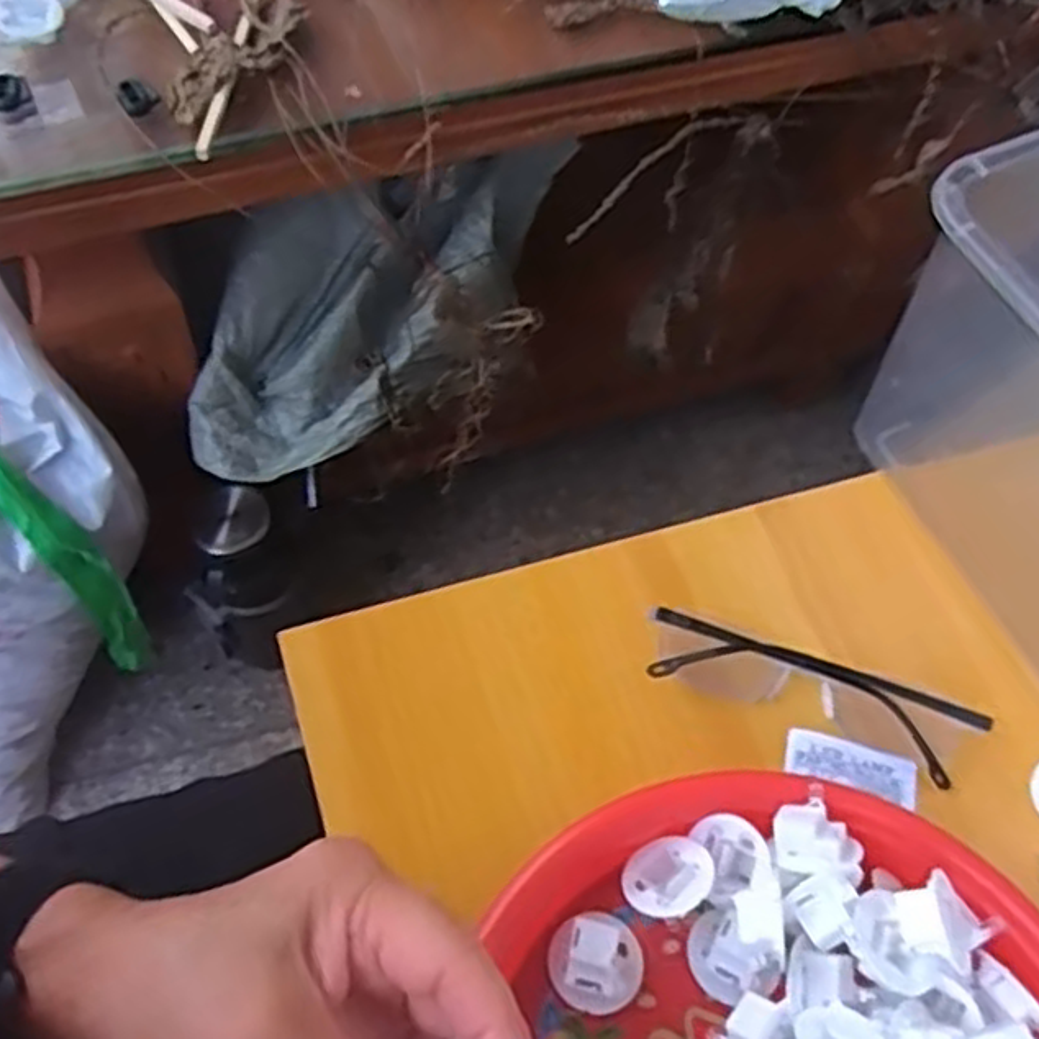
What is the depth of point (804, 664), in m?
0.385
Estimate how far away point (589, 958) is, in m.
0.344
